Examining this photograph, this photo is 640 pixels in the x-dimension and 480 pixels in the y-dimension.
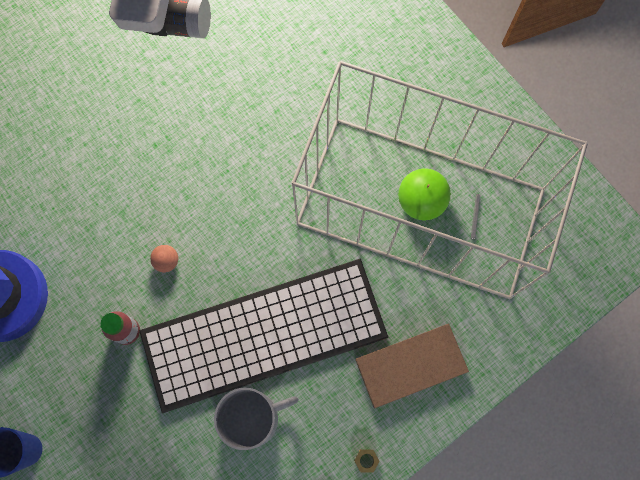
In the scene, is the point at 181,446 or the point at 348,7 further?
the point at 348,7

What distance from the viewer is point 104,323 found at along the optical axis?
1075 mm

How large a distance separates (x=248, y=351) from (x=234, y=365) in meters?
0.029

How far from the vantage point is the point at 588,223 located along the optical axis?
1201 mm

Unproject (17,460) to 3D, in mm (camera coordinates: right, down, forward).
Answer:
(-446, 325, 1110)

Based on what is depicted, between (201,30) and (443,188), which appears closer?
(201,30)

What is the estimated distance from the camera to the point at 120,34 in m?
1.283

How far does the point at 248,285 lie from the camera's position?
117.7 cm

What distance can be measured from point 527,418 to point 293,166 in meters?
1.028

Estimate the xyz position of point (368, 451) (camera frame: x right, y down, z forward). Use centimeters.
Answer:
(7.1, 30.9, 110.0)

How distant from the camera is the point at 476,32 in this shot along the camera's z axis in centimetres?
213.4

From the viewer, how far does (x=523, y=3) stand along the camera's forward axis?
75.04 inches

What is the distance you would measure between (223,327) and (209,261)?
4.38 inches

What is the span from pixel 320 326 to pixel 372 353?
0.290 ft

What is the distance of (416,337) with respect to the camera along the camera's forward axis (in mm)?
1136

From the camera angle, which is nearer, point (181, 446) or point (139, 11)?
point (139, 11)

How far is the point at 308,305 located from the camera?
1155mm
